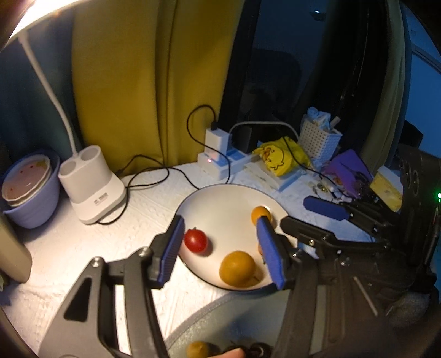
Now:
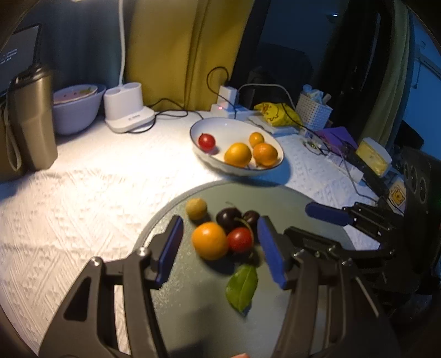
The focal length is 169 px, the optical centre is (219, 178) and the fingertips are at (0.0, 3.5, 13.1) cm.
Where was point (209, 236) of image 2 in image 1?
out of view
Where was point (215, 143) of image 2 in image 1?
[206, 241]
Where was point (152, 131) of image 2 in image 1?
[126, 219]
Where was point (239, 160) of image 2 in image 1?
[242, 281]
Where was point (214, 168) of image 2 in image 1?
[211, 284]
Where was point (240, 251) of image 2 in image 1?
out of view
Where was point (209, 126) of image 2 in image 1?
[197, 206]
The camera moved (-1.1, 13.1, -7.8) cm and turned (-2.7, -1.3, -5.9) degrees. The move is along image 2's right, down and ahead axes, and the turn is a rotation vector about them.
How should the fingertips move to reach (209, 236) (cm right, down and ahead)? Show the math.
Same point in image 1: out of view, so can't triangulate
Depth by eye ≈ 14.5 cm
Right of the camera ≈ -0.9 cm
Down from the camera ≈ 5.2 cm
Offset = (right, down, depth) − fingertips = (-0.9, 5.2, 14.5) − (0.0, 3.5, 13.1) = (-0.9, 1.7, 1.4) cm
If I closed now, would that point be between the fingertips? no
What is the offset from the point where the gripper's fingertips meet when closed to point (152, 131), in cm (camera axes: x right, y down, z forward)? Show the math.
Same point in image 1: (126, 219)
Lens distortion: too large to triangulate
Depth by eye ≈ 31.4 cm
Right of the camera ≈ -13.6 cm
Down from the camera ≈ -9.4 cm
Offset = (right, down, depth) − fingertips = (-13.6, -9.4, 31.4) − (0.0, 3.5, 13.1) = (-13.6, -12.9, 18.3) cm
If I closed now, would that point be between the fingertips? no
